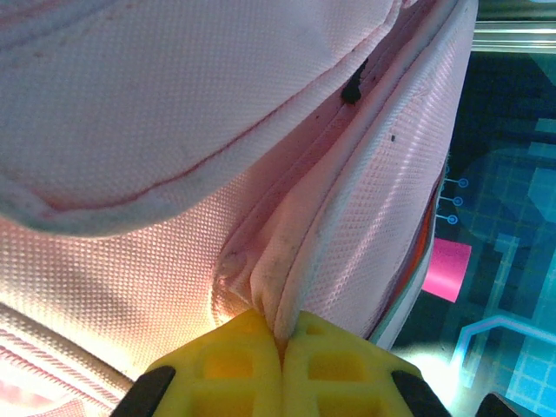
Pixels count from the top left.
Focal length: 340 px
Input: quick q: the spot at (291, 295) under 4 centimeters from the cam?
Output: no
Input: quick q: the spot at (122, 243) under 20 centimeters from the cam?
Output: yes
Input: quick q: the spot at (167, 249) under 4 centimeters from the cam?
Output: no
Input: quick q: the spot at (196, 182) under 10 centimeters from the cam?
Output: yes
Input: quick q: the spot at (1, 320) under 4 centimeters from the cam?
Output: no
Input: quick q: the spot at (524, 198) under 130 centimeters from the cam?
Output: yes
